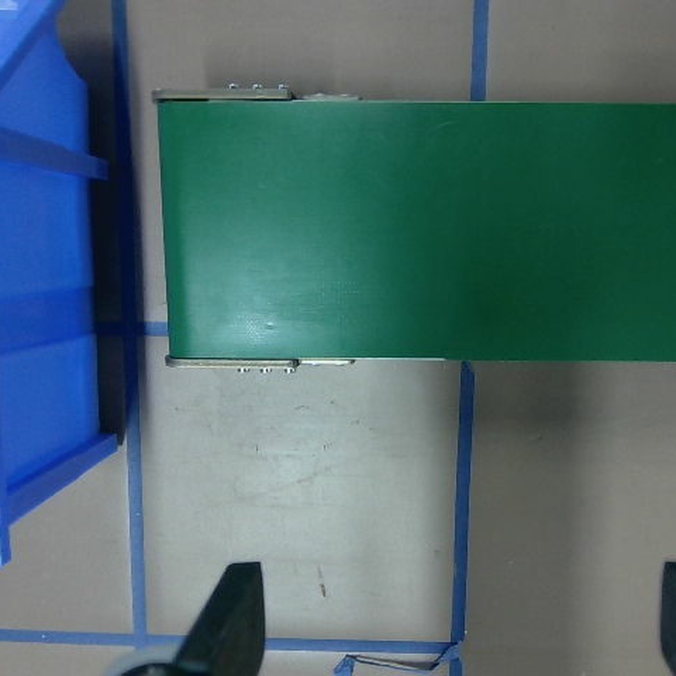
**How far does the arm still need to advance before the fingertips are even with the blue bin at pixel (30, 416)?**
About 21.4 centimeters, forward only.

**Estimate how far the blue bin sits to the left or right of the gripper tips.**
23.7 centimeters to the left, more or less.

